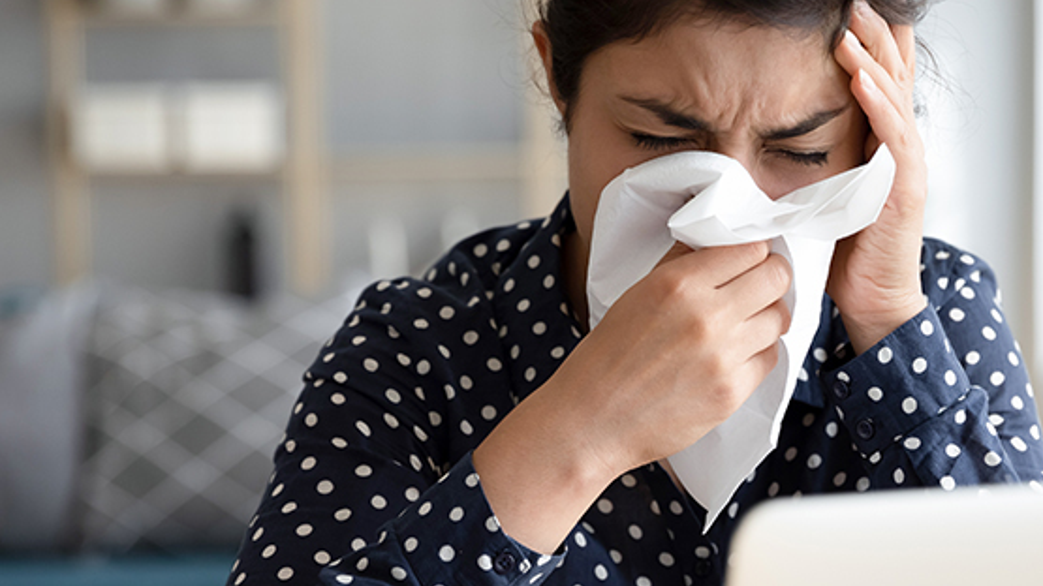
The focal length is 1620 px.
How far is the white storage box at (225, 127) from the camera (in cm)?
461.7
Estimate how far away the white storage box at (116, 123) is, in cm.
459.4
